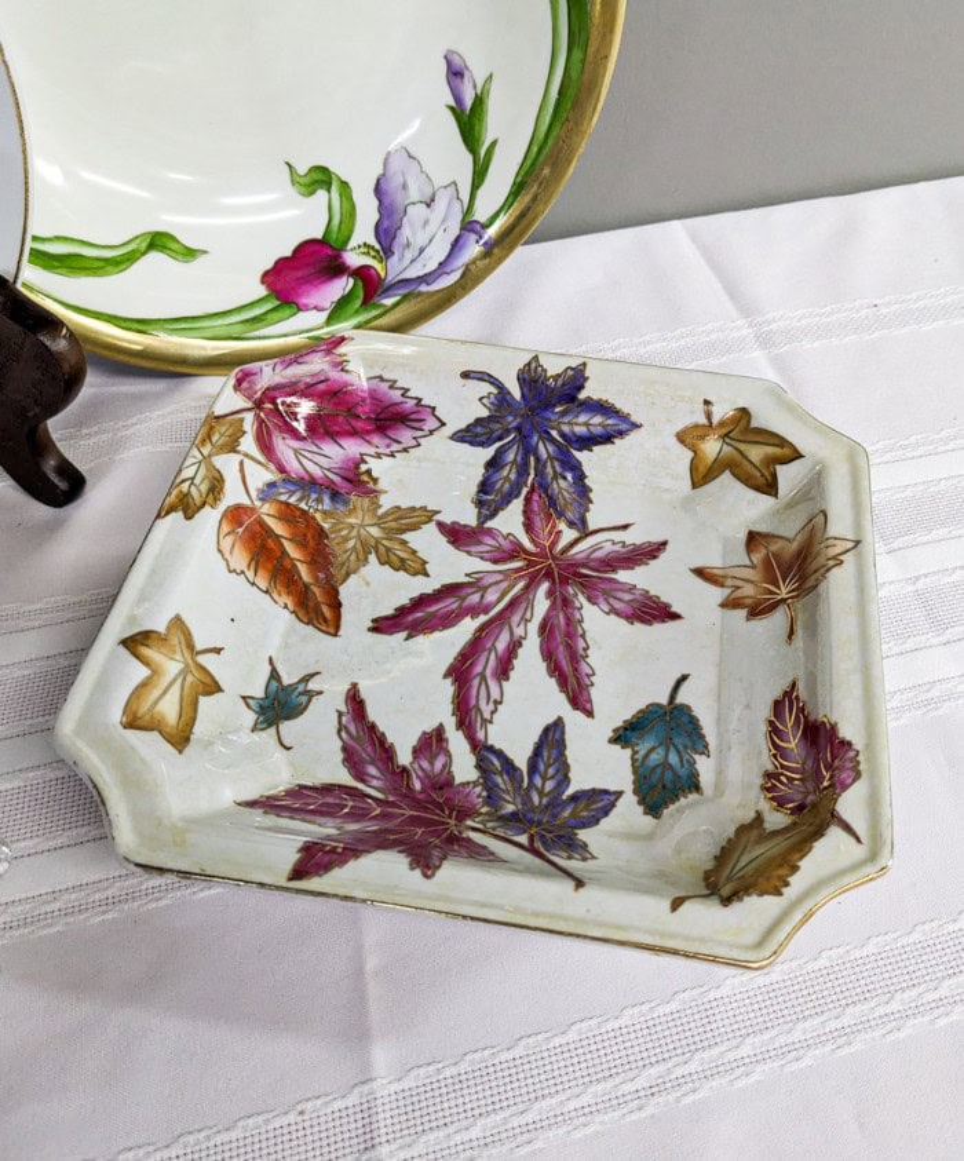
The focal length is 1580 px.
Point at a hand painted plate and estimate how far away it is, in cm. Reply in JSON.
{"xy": [504, 649], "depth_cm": 49.8}
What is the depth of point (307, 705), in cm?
48.3
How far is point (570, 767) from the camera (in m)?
0.472
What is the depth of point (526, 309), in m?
0.633
